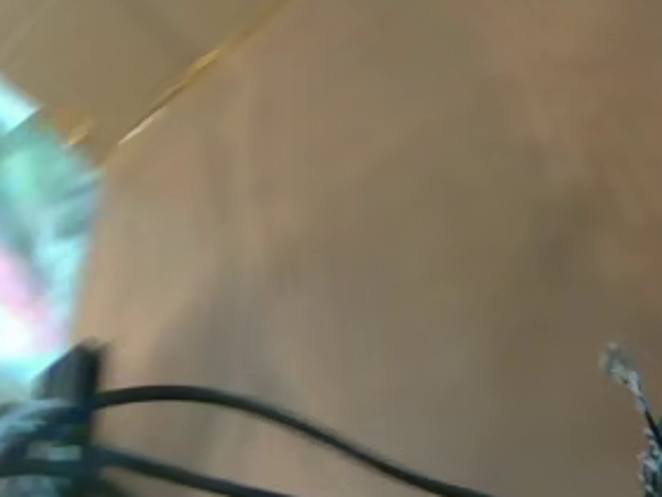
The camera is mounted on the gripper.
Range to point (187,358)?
55.5 centimetres
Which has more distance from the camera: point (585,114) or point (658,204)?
point (585,114)
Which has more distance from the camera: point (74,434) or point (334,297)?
point (74,434)
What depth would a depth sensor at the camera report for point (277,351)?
49.3 centimetres
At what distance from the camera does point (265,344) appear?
50.6 centimetres
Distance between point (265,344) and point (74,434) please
18.1 centimetres
